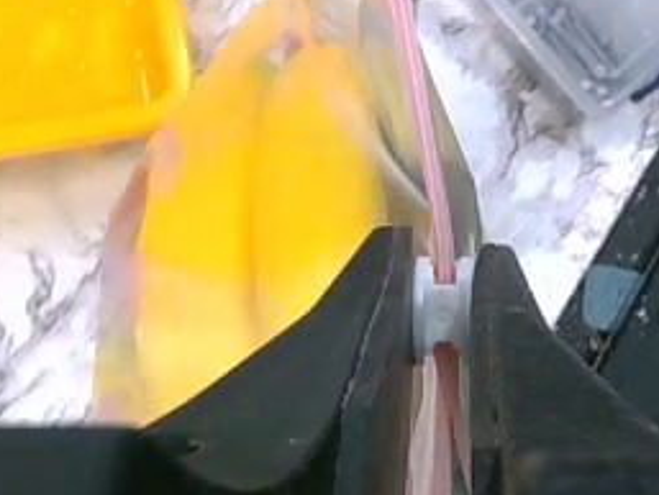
Input: How far back from the lens is the spot at pixel (57, 139)?
a) 41.3 cm
b) 88.5 cm
Output: a
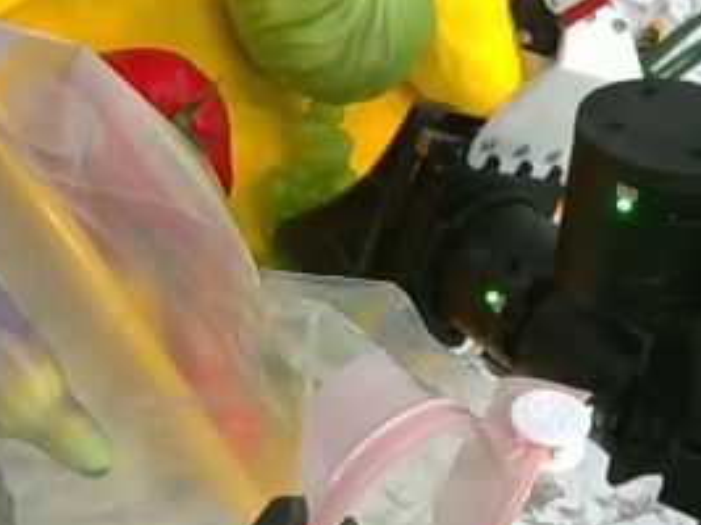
Input: How far back from the lens is the spot at pixel (72, 22)?
a) 44.7 cm
b) 9.2 cm
c) 20.3 cm
Output: a
